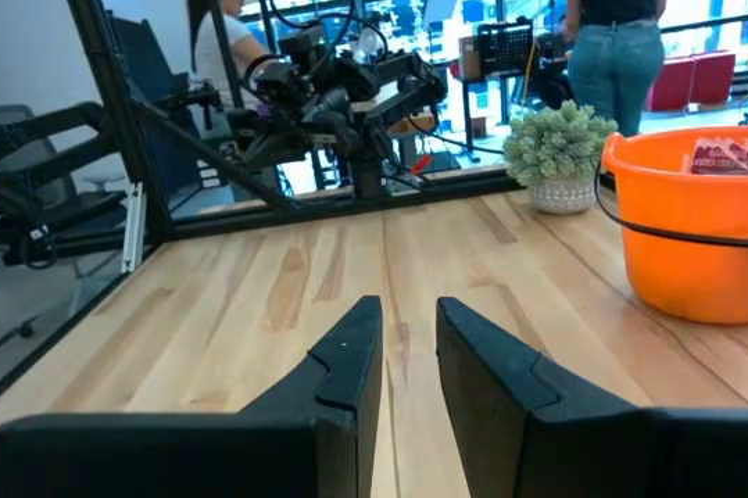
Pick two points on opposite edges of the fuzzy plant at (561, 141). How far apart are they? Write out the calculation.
Physical size ~ 8.5 cm
Edges: (556, 112), (567, 177)
Size in the image = sqrt((567 - 556)**2 + (177 - 112)**2) = 66 px
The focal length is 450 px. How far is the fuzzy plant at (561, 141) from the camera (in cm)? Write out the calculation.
Depth = focal length * physical size / size in the image = 450 * 8.5 / 66 = 58.0 cm
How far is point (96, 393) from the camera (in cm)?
40.1
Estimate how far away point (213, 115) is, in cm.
196.3
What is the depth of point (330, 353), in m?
0.075
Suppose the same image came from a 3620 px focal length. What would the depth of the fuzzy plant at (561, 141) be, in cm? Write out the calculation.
Depth = focal length * physical size / size in the image = 3620 * 8.5 / 66 = 466.2 cm
